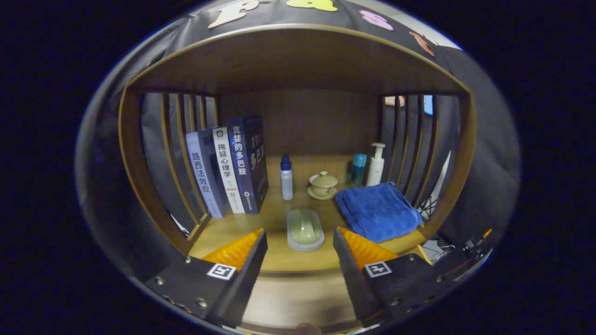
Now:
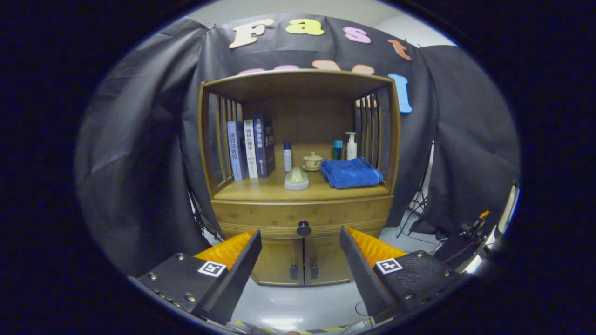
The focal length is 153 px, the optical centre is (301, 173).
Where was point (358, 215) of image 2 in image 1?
hidden
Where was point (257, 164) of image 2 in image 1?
[241, 197]
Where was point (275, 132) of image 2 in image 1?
[268, 139]
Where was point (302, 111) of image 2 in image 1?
[308, 107]
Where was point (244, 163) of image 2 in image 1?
[222, 195]
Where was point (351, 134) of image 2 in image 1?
[378, 146]
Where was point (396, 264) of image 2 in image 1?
on the gripper
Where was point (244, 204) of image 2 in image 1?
hidden
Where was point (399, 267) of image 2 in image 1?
on the gripper
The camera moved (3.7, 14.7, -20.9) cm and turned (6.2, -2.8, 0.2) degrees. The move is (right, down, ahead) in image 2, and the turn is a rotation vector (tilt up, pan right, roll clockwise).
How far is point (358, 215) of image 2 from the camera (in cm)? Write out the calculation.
Match in image 1: hidden, so can't triangulate
Depth: about 40.2 cm
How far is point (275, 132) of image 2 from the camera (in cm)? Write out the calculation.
Match in image 1: (268, 139)
Lens distortion: too large to triangulate
Depth: about 68.1 cm
